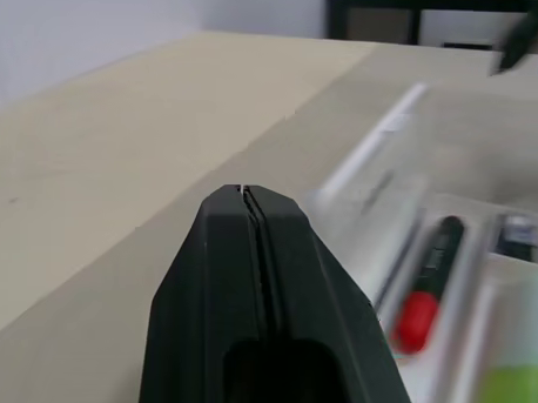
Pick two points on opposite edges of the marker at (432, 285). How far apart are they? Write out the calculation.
Physical span ≈ 1.7 cm
Edge pixels: (416, 279), (444, 290)
Apparent span = √((444 - 416)² + (290 - 279)²) = 30 px
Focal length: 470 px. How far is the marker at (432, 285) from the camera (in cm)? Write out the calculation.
Distance = focal length × physical span / apparent span = 470 × 1.7 / 30 = 26.6 cm
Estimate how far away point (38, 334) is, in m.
0.284
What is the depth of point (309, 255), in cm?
6.9
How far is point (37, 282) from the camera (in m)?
0.329
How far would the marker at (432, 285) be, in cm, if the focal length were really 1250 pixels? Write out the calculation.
Distance = focal length × physical span / apparent span = 1250 × 1.7 / 30 = 70.8 cm
